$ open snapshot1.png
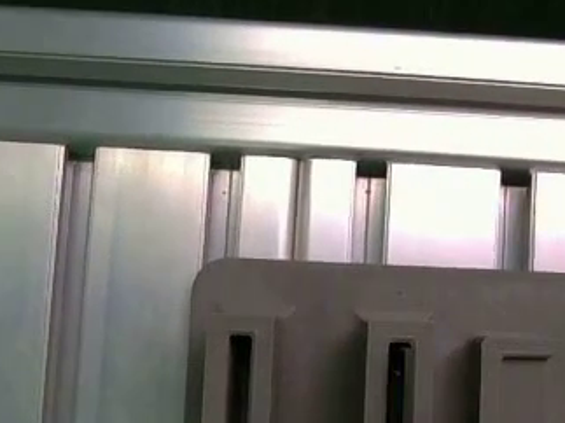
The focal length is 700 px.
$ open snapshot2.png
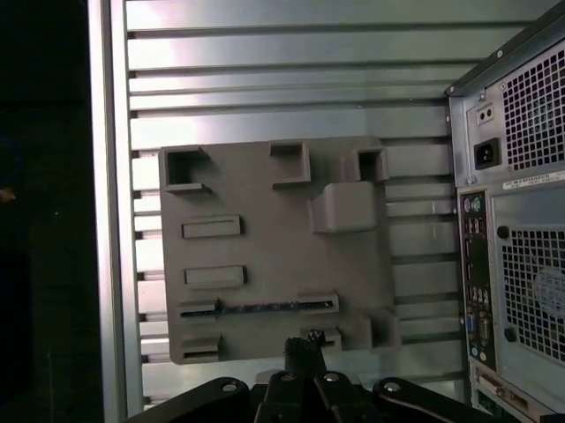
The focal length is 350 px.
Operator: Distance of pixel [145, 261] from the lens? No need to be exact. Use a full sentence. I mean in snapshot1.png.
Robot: Looking through the camera, pixel [145, 261] is about 188 mm away.
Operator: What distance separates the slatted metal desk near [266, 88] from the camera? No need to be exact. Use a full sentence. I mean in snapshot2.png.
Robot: The slatted metal desk near [266, 88] sits 347 mm from the camera.
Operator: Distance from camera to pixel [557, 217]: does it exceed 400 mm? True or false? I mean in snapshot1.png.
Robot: False
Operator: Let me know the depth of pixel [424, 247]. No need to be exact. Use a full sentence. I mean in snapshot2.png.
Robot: Pixel [424, 247] sits 349 mm from the camera.
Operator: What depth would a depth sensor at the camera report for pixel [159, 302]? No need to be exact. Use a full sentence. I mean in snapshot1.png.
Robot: Pixel [159, 302] lies at roughly 185 mm from the camera.
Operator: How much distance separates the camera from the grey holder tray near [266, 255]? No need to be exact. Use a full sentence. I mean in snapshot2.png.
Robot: Looking through the camera, the grey holder tray near [266, 255] is about 334 mm away.
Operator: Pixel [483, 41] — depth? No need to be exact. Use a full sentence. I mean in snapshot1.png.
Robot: In camera coordinates, pixel [483, 41] has a depth of 191 mm.
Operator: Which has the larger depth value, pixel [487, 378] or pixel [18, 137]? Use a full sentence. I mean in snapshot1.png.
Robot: For pixel [487, 378] versus pixel [18, 137], the deeper object is pixel [18, 137].
